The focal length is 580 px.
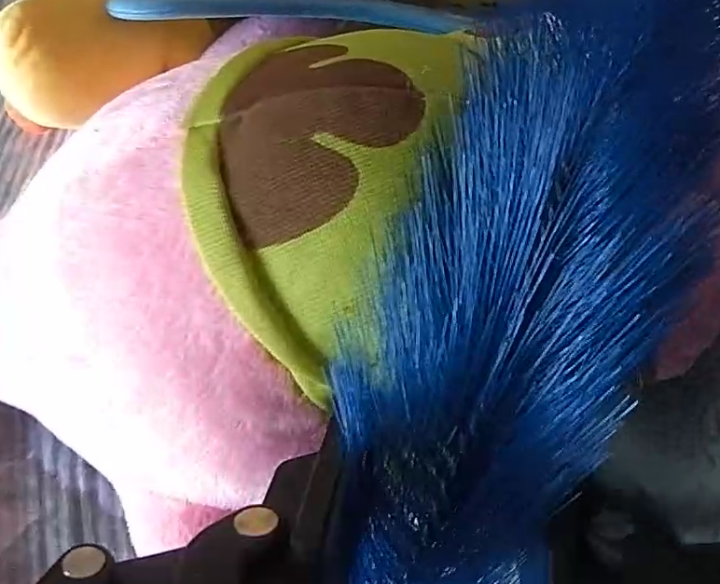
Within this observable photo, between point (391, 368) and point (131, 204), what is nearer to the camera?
point (391, 368)

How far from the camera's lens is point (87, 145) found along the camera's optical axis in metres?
0.14

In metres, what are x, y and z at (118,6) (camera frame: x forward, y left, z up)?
(0.171, 0.088, 0.098)

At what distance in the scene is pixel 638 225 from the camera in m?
0.08

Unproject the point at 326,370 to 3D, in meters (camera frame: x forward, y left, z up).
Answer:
(0.107, 0.006, -0.015)

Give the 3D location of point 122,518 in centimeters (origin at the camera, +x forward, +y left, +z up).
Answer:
(19.0, 9.0, -8.4)

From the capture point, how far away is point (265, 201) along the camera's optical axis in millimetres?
113

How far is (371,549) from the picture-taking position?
0.289ft

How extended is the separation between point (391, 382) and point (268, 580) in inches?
1.50

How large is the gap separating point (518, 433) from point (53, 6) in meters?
0.20

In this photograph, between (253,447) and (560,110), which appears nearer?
(560,110)

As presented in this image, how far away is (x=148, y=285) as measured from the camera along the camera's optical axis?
12.2cm

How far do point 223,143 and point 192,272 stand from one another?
0.03 meters

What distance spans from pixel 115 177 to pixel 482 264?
0.297 ft

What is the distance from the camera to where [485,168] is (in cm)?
8.8

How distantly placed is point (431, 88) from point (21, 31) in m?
0.15

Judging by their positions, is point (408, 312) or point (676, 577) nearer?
point (676, 577)

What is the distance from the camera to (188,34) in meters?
0.21

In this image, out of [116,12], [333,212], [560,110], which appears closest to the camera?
[560,110]

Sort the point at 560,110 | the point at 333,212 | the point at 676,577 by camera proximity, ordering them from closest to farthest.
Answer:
the point at 676,577 < the point at 560,110 < the point at 333,212

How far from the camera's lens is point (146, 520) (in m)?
0.13

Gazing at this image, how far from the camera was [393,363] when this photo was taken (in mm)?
94

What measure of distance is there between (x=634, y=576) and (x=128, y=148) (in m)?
0.13
